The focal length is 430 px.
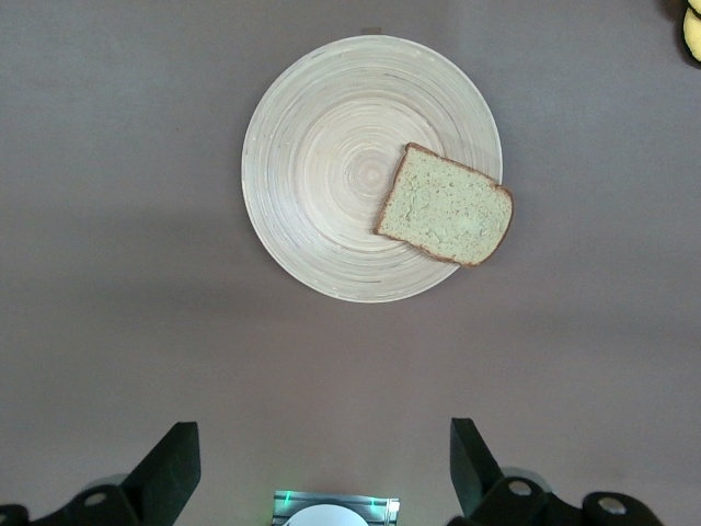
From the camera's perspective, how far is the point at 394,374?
59.5 cm

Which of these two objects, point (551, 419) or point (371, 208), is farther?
point (551, 419)

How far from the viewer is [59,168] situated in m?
0.518

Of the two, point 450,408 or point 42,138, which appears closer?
point 42,138

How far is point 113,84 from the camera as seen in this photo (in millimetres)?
493

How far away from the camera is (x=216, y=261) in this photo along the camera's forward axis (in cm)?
55.2

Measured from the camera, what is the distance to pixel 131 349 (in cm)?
58.3

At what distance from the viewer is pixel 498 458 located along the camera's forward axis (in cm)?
63.1

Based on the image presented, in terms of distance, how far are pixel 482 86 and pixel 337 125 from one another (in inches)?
6.98

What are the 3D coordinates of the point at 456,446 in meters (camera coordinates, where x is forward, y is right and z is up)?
(0.140, 0.034, -0.059)

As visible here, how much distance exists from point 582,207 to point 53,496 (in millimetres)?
873

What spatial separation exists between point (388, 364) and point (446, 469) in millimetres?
198

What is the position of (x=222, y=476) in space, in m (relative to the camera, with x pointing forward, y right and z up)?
(0.640, -0.199, -0.316)

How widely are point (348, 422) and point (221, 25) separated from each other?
1.762 feet

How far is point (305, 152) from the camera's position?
0.507 m

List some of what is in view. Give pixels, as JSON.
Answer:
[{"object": "yellow mitt", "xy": [692, 26]}]

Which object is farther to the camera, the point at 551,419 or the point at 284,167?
the point at 551,419

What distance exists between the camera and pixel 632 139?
1.674ft
